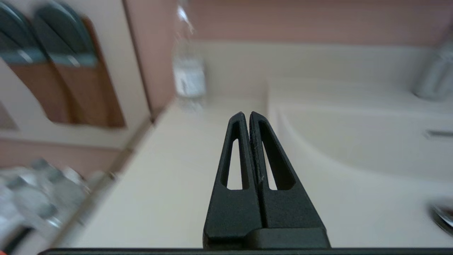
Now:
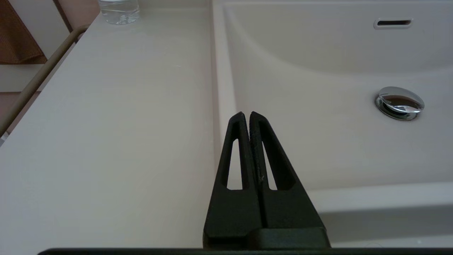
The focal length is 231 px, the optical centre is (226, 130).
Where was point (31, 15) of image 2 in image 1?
[126, 97]
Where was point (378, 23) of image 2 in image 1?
[430, 134]
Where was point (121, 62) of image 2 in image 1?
[187, 148]
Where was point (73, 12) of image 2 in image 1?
[155, 96]
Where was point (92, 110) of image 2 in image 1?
[161, 191]
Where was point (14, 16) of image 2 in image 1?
[114, 97]
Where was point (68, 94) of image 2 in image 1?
[144, 173]
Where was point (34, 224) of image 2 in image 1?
out of view
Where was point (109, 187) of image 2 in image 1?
out of view
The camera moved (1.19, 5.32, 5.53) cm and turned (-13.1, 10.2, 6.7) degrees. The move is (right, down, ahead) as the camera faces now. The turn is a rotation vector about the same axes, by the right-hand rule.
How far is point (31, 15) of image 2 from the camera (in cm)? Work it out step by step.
Match in image 1: (126, 97)
Lens distortion: small
With the camera's turn undone = (126, 97) rotated by (13.1, -10.2, -6.7) degrees = (57, 50)
Shift in y = 50 - 15 = 35 px
Pixels from centre = 50 - 130 = -80 px
Depth = (focal length · move down - pixels from centre · move ahead) / shift = (231 · 5.32 - (-80) · 5.53) / 35 = (1228.92 - (-442.4)) / 35 = 1671.32 / 35 = 47.8 cm
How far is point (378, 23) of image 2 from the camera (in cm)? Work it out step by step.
Match in image 1: (430, 134)
Lens distortion: small
With the camera's turn undone = (430, 134) rotated by (13.1, -10.2, -6.7) degrees = (367, 64)
Shift in y = 64 - 23 = 41 px
Pixels from centre = 64 - 130 = -66 px
Depth = (focal length · move down - pixels from centre · move ahead) / shift = (231 · 5.32 - (-66) · 5.53) / 41 = (1228.92 - (-364.98)) / 41 = 1593.9 / 41 = 38.9 cm
